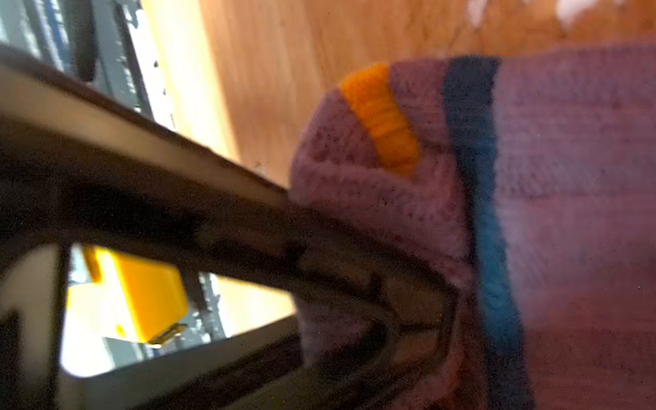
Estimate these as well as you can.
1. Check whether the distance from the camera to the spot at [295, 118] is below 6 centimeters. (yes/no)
no
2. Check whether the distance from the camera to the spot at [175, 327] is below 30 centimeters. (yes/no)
yes
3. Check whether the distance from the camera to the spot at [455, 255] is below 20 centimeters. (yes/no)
yes
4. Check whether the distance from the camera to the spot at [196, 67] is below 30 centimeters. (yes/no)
yes
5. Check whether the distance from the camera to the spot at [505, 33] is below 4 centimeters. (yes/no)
no
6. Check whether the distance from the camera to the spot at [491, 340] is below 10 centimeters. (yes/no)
yes
